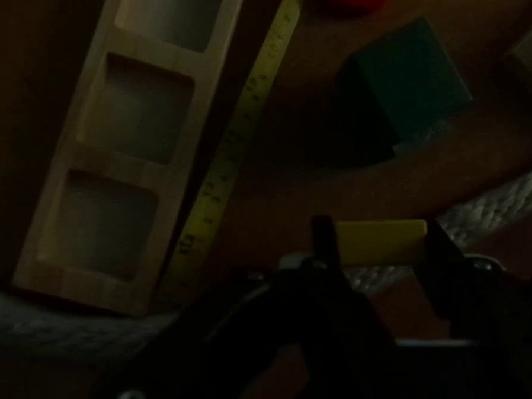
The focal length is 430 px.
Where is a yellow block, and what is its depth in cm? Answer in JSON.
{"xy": [375, 242], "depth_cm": 15.3}
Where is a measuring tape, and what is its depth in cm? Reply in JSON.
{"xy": [178, 285], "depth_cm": 19.0}
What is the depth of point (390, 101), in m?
0.145
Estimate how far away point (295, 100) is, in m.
0.205
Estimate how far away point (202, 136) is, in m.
0.197
